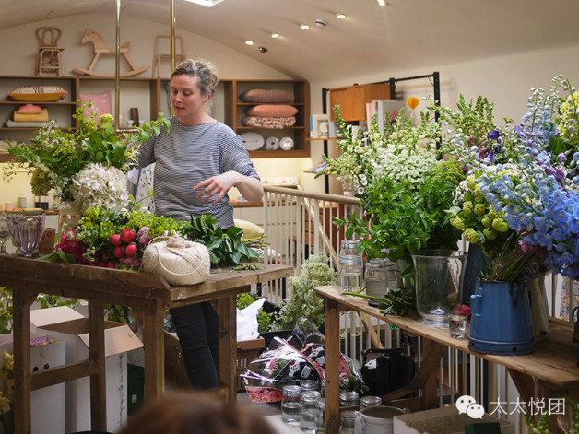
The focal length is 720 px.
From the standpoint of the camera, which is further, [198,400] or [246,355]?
[246,355]

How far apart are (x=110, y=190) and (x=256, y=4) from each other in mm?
4422

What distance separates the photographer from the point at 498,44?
17.4 ft

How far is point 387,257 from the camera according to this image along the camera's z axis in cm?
239

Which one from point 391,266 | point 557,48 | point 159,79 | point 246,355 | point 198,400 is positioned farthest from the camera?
point 159,79

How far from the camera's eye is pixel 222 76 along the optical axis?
8.56 metres

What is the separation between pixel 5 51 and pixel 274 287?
13.6 ft

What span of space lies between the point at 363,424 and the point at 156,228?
104 centimetres

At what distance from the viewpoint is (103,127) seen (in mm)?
2544

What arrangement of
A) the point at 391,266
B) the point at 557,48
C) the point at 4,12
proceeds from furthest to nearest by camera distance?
the point at 4,12 → the point at 557,48 → the point at 391,266

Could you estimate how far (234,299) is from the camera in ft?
8.26

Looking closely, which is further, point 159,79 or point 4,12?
point 159,79

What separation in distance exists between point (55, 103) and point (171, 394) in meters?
7.65

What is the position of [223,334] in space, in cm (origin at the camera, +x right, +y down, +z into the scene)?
(-23, 41, 254)

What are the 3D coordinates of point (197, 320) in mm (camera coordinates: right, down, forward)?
(-340, 382, 2678)

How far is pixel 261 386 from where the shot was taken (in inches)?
130

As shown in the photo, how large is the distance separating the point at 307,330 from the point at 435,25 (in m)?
2.84

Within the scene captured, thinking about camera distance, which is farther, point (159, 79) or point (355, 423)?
point (159, 79)

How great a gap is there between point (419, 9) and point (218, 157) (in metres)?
2.97

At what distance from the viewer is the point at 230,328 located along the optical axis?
8.33ft

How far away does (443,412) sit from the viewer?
2.33 metres

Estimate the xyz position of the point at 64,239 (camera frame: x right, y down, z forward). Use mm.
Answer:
(-742, 73, 2394)

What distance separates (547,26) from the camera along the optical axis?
15.5 feet
